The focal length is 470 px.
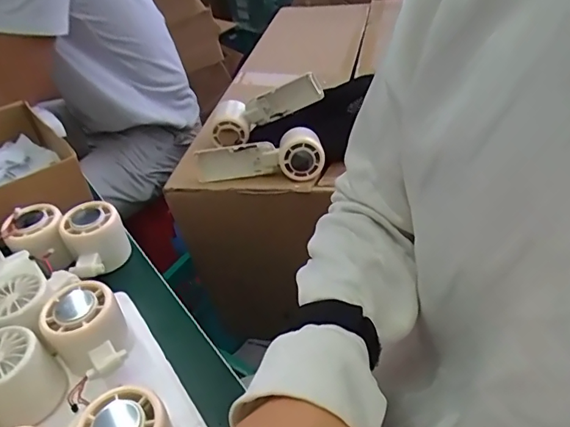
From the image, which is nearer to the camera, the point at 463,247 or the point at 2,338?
the point at 463,247

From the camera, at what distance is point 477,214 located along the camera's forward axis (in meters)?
0.256

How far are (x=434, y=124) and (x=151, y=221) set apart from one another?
120.5cm

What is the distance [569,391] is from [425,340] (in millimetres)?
173

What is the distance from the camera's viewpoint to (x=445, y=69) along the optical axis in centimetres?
25.7

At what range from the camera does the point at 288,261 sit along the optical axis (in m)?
0.732

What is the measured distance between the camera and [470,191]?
256 mm

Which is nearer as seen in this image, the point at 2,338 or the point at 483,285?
the point at 483,285

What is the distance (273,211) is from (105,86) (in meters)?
0.456

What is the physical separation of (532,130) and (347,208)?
0.646 feet

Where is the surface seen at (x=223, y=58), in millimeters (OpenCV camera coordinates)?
(-213, -536, 1646)

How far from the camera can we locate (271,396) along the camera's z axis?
0.262m

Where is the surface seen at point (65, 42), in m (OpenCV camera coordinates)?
(-0.346, -0.270, 0.748)

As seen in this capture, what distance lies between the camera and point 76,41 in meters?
0.772

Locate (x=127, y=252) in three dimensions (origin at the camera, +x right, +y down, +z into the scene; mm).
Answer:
(-161, 39, 483)

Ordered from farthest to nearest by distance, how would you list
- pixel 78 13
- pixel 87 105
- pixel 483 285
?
1. pixel 87 105
2. pixel 78 13
3. pixel 483 285

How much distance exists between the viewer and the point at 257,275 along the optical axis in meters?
0.760

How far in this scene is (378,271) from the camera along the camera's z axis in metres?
0.352

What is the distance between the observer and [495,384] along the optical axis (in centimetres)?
24.1

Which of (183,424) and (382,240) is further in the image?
(382,240)

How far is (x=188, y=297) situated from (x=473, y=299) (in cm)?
91.1

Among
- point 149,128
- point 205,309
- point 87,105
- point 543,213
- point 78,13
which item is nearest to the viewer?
point 543,213

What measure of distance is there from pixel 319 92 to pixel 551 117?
1.510 ft
